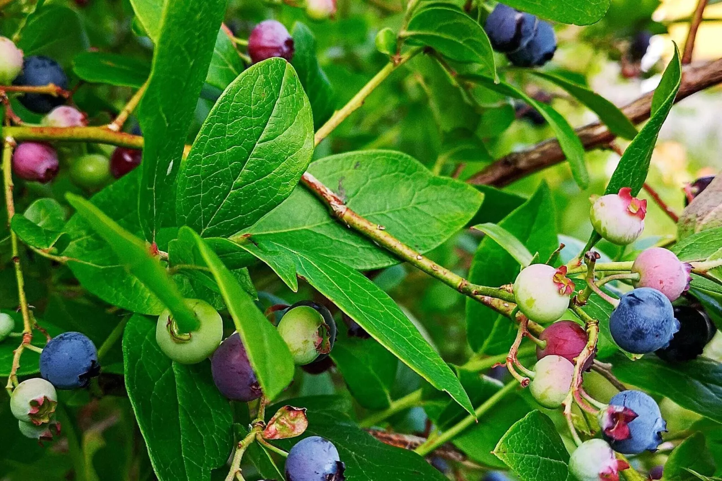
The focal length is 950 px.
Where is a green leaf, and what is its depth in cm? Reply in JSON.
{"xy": [372, 200], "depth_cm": 21.6}
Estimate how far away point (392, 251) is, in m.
0.20
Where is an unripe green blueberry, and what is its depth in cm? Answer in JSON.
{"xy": [197, 336], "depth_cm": 17.0}
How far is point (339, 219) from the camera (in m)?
0.20
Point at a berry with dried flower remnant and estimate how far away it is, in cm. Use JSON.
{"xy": [619, 216], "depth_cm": 17.7}
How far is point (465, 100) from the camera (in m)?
0.28
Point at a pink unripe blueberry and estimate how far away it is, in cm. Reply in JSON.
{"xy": [662, 272], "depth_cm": 17.6}
